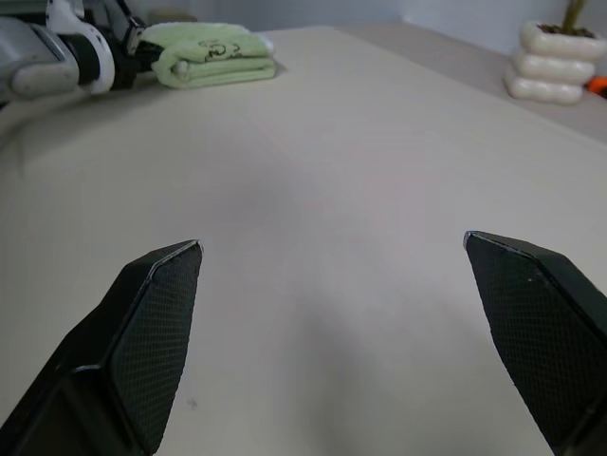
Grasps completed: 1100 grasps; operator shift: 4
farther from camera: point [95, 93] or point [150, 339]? Point [95, 93].
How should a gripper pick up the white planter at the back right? Grip it gently around the pot's sides and keep it upright so nothing spills.
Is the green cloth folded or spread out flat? Folded
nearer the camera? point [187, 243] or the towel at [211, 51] Point [187, 243].
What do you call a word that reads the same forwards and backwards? A palindrome
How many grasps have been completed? 1100 grasps
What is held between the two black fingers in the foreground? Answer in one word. Nothing
